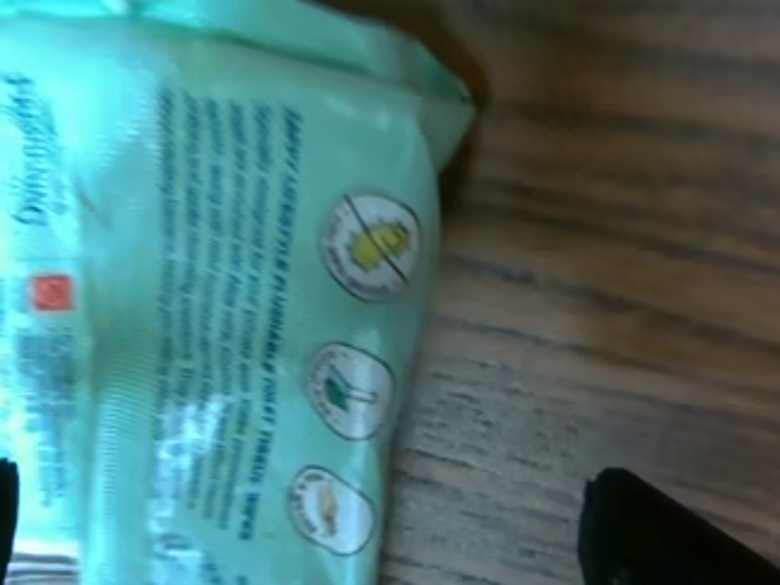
Would lifting the pasta package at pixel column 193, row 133 straight up in the picture leave it on the left side of the image? Return JSON. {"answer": "yes"}
Which image direction, left or right, takes a centred tool toward the pasta package? Return JSON. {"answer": "left"}
